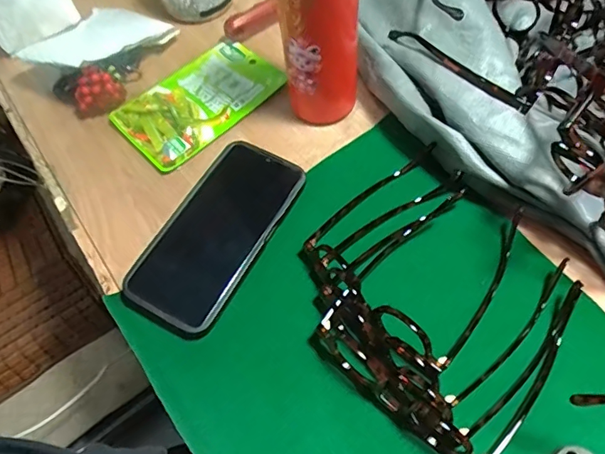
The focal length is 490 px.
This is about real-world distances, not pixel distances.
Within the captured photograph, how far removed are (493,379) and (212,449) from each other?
0.19 meters

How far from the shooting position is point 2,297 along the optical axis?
32.04 inches

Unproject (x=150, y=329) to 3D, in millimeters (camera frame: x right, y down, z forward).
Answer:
(-117, 79, 374)

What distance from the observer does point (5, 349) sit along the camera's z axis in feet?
2.67

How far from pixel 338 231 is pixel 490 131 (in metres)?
0.14

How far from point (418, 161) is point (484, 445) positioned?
226 mm

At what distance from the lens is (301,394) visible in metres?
0.34

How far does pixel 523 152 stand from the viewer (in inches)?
14.34

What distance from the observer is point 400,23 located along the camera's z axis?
431 millimetres

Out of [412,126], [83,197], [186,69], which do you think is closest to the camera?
[412,126]

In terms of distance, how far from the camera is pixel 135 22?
0.61 meters

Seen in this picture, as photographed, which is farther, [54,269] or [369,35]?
[54,269]

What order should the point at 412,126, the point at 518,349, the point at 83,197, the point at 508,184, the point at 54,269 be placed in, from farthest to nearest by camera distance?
1. the point at 54,269
2. the point at 83,197
3. the point at 412,126
4. the point at 508,184
5. the point at 518,349

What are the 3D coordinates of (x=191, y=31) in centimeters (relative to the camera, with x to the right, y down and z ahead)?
(-12.8, -22.5, 56.1)

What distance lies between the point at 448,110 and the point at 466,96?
0.056 ft

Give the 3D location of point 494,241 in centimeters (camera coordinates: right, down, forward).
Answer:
(15.2, 1.1, 38.4)

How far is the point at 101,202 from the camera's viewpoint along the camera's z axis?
44.9 centimetres

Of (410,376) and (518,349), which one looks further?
(518,349)

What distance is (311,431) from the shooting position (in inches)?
12.91

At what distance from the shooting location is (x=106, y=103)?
47.7 cm

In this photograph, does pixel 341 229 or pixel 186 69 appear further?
pixel 186 69

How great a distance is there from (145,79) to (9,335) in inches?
21.56

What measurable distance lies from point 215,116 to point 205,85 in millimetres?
51
